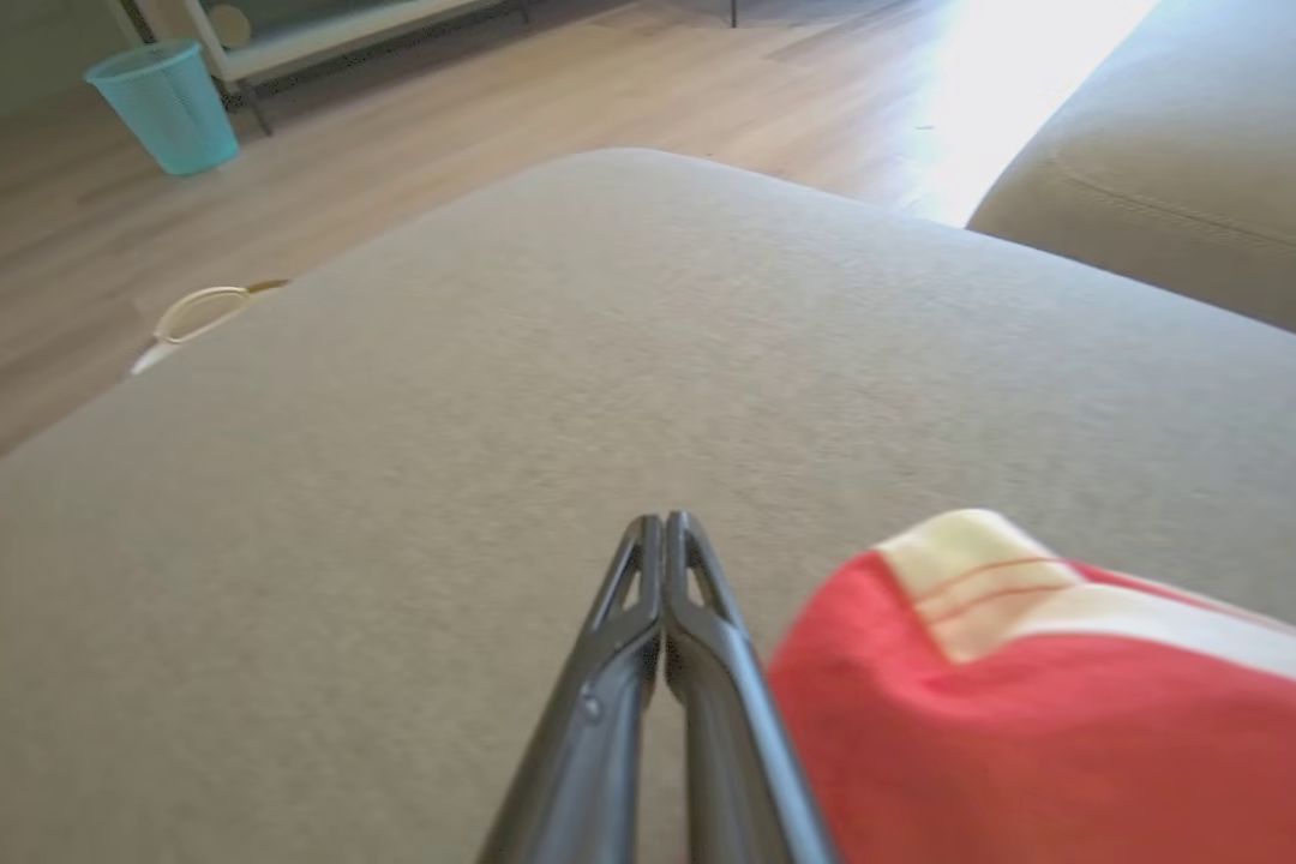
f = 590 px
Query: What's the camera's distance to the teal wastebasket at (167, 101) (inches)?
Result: It's roughly 51.6 in from the lens.
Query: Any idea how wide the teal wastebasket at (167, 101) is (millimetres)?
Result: Roughly 221 mm.
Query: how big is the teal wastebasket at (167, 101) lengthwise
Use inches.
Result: Best guess, 13.3 in.
